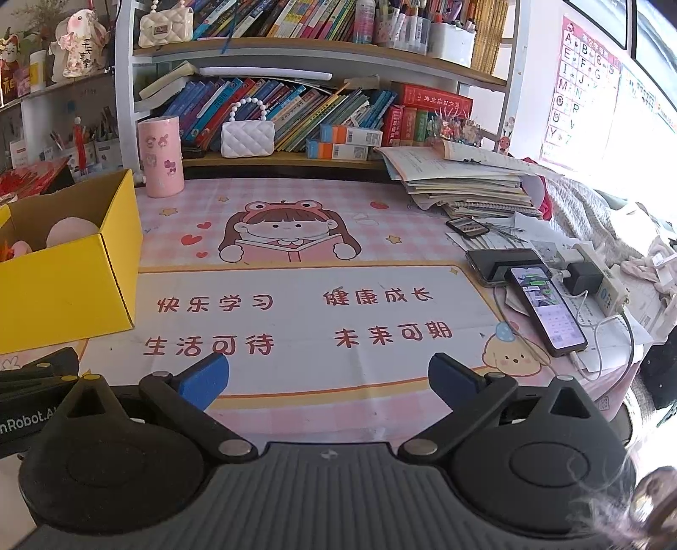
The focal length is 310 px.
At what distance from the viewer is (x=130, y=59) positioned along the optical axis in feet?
1.555

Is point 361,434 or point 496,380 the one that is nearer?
point 496,380

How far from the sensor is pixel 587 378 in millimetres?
283

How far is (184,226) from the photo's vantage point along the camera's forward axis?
484 mm

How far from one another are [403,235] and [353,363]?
29.3 centimetres

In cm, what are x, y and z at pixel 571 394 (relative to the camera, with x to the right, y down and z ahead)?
(7.0, 3.2, 6.6)

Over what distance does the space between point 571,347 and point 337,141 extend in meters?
0.639

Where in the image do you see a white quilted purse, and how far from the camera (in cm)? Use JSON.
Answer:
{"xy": [248, 140], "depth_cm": 66.1}

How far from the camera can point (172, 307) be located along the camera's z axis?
0.333 meters

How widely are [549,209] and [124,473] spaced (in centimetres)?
91.7

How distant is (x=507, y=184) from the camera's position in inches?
21.85

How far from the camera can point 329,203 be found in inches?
23.61

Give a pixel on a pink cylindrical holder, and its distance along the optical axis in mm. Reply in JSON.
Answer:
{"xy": [161, 157], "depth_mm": 528}

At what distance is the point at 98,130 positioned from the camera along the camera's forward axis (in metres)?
0.705

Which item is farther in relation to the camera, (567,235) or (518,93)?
(567,235)

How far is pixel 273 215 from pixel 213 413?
375 mm

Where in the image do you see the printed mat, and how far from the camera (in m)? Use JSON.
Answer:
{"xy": [296, 322], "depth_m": 0.336}

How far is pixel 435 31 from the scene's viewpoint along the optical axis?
0.520 meters

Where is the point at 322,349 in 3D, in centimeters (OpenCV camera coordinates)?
(-0.4, 6.8, 31.0)

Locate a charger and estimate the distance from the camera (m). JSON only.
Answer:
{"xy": [583, 279], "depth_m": 0.388}

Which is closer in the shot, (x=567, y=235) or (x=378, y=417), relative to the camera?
(x=378, y=417)
